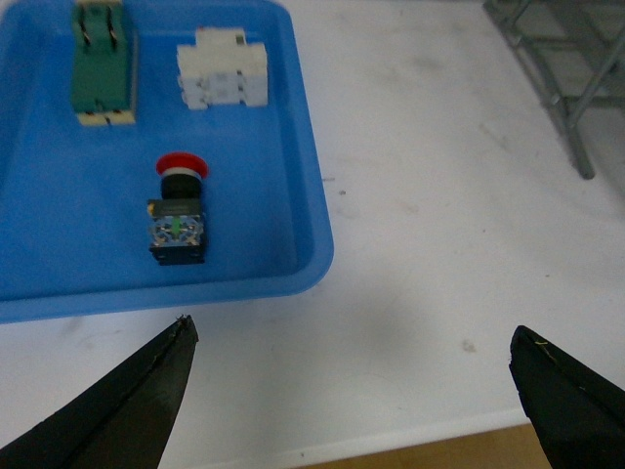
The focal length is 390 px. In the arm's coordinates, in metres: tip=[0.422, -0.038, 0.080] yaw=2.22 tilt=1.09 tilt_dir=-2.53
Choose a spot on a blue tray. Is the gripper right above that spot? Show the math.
Blue tray: pixel (76, 185)
Where the gripper would land: (294, 418)
Error right in the image ≈ -0.183 m
Error up in the image ≈ 0.164 m
Image right, in the arm's axes = (cos(yaw), sin(yaw)) = (cos(2.22), sin(2.22)) = (-0.605, 0.797)
Image up, in the arm's axes = (-sin(yaw), cos(yaw)) = (-0.797, -0.605)
Move = error right * image right + error up * image up = -0.183 * (-0.605, 0.797) + 0.164 * (-0.797, -0.605) = (-0.020, -0.245) m
New position = tip + move = (0.422, -0.038) + (-0.020, -0.245) = (0.402, -0.283) m
Length of the move = sqrt((-0.020)^2 + (-0.245)^2) = 0.246 m
Lined up (within 0.02 m)? 0.246 >= 0.02, so no
